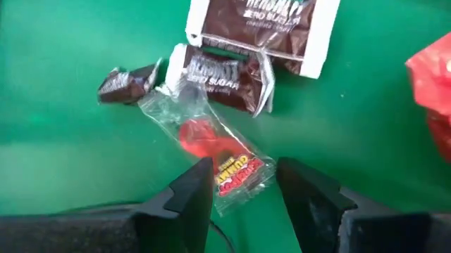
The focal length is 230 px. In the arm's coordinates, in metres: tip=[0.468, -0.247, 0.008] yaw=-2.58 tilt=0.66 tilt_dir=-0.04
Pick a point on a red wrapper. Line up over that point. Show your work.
Red wrapper: pixel (433, 83)
Where the gripper would land: (253, 165)
Offset right in the image ≈ 0.065 m
Offset up in the image ≈ 0.031 m
Image right, in the arm's axes = (cos(yaw), sin(yaw)) = (cos(-2.58), sin(-2.58)) = (-0.846, -0.533)
Image up, in the arm's axes = (-sin(yaw), cos(yaw)) = (0.533, -0.846)
Move = offset right · image right + offset up · image up = 0.065 · (-0.846, -0.533) + 0.031 · (0.533, -0.846) = (-0.038, -0.061) m
Target = tip + move = (0.468, -0.247) + (-0.038, -0.061) = (0.430, -0.308) m
Distance to move = √((-0.038)² + (-0.061)²) = 0.072 m
Already lined up (within 0.02 m)? 0.072 ≥ 0.02, so no
